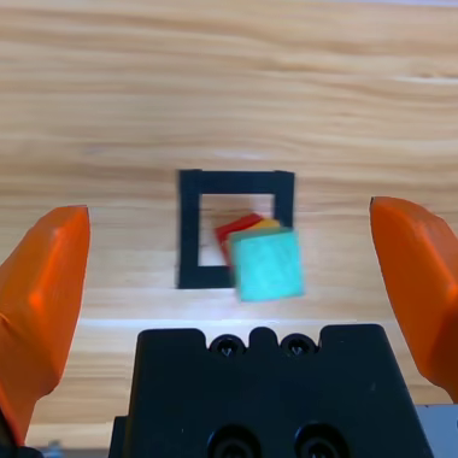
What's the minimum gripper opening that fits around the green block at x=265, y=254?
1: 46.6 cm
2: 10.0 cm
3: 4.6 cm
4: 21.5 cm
3

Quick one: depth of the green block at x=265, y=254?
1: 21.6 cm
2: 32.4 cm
2

